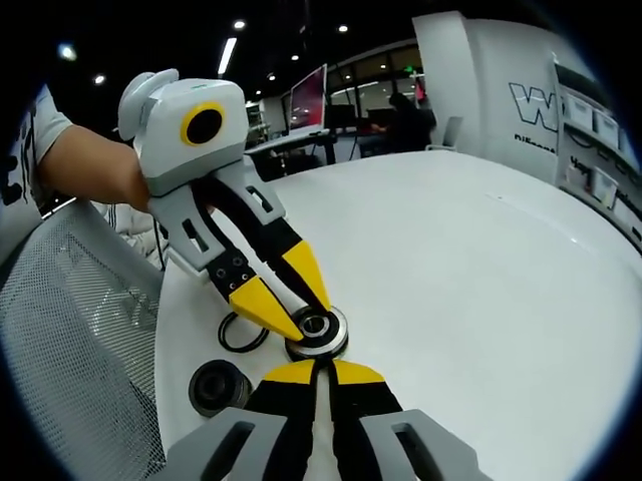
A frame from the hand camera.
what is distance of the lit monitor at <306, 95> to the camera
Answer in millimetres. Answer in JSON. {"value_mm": 615}
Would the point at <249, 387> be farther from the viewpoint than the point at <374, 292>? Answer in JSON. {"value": false}
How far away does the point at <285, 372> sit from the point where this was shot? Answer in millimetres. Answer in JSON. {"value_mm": 85}
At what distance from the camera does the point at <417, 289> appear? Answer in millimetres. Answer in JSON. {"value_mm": 168}
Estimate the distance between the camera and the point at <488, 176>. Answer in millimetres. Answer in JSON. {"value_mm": 456}
